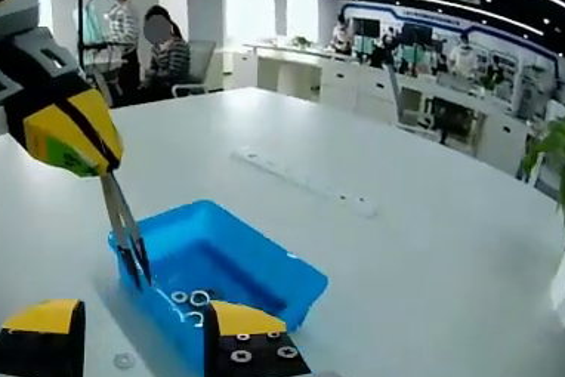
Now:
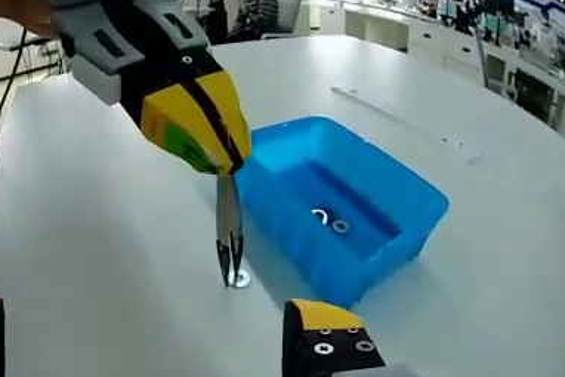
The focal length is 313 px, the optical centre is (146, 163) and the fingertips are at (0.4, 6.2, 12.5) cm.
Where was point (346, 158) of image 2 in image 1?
[230, 239]
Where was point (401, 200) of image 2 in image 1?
[282, 279]
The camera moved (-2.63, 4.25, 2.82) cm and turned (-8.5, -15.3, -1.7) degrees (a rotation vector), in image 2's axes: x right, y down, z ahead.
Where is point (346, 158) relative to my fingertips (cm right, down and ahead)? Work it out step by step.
Same point in image 1: (230, 239)
Lens distortion: too large to triangulate
Depth by eye: about 25.5 cm
Right of the camera: about 19.1 cm
Down from the camera: about -0.4 cm
From the fingertips = (right, down, depth) - fingertips = (19.1, -0.4, 25.5) - (0.4, 6.2, 12.5) = (18.7, -6.6, 13.0) cm
Between the fingers? no
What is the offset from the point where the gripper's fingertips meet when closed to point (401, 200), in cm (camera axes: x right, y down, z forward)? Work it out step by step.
Same point in image 1: (282, 279)
Lens distortion: too large to triangulate
Depth by eye: about 19.3 cm
Right of the camera: about 20.9 cm
Down from the camera: about 3.0 cm
From the fingertips = (right, down, depth) - fingertips = (20.9, 3.0, 19.3) - (0.4, 6.2, 12.5) = (20.5, -3.2, 6.8) cm
Between the fingers? no
